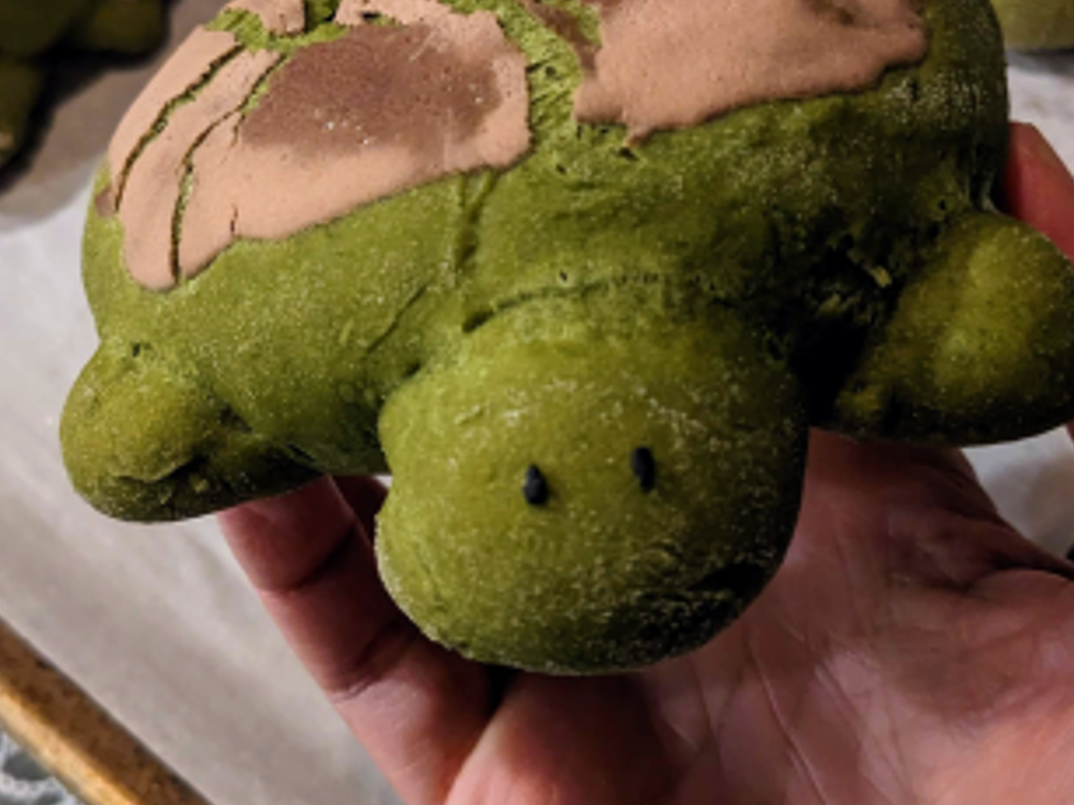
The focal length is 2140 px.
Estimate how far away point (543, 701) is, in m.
0.289
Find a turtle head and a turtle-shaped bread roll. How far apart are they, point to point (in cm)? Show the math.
Turtle head: pixel (589, 484), depth ~ 20.6 cm
Turtle-shaped bread roll: pixel (575, 246), depth ~ 21.8 cm
Gap in the image plane ~ 2.3 cm
Depth gap = 21.8 - 20.6 = 1.2 cm
Total distance = sqrt(gap in the image plane**2 + depth gap**2) = sqrt(2.3**2 + 1.2**2) = 2.6 cm
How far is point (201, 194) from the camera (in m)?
0.238
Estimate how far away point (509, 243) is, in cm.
21.9
